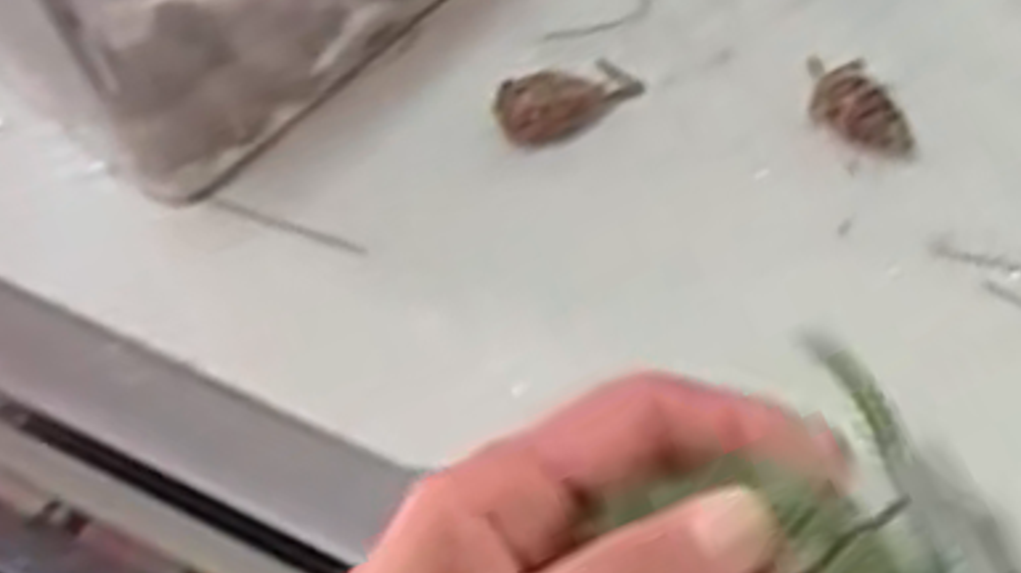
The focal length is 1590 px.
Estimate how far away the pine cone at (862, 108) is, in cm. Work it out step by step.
Endpoints: (808, 114), (905, 115)
Actual span ≈ 3.3 cm
Span in the image = sqrt((905 - 808)^2 + (115 - 114)^2) = 97 px
Depth = focal length * actual span / span in the image = 1590 * 3.3 / 97 = 54.1 cm
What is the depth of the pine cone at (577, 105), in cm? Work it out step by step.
Endpoints: (495, 122), (640, 80)
Actual span ≈ 5.1 cm
Span in the image = sqrt((640 - 495)^2 + (122 - 80)^2) = 151 px
Depth = focal length * actual span / span in the image = 1590 * 5.1 / 151 = 53.7 cm
